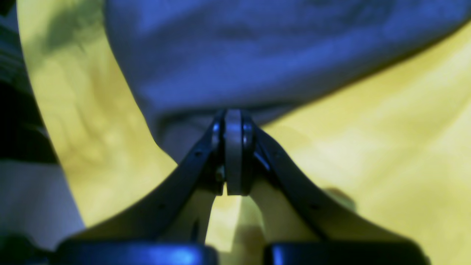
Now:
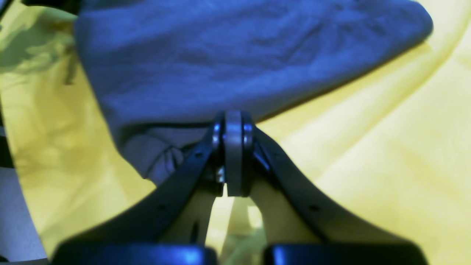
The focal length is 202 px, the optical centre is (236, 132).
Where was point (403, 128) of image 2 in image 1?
out of view
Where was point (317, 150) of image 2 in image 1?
[393, 138]
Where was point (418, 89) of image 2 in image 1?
out of view
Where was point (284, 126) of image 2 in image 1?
[347, 109]
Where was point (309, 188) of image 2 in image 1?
on the gripper
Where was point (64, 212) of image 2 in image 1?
[111, 207]
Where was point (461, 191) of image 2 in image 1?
out of view
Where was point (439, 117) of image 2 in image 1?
out of view
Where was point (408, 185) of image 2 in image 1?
out of view
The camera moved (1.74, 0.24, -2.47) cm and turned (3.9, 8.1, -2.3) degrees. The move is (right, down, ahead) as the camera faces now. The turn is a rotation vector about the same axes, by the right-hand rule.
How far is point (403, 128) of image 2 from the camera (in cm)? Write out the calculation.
In image 1: out of view, so can't triangulate
Depth ≈ 17.2 cm
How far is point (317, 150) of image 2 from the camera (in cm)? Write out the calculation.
In image 1: (393, 138)
Lens distortion: small
Without the rotation = (393, 138) rotated by (-3.9, -8.1, 2.3) degrees = (352, 156)
Parallax in x = 352 - 317 = 35 px
Pixels from centre = 352 - 236 = 116 px
Depth = (focal length × move right - pixels from centre × move ahead) / parallax = (202 × 1.74 - 116 × (-2.47)) / 35 = (351.48 - (-286.52)) / 35 = 638 / 35 = 18.2 cm
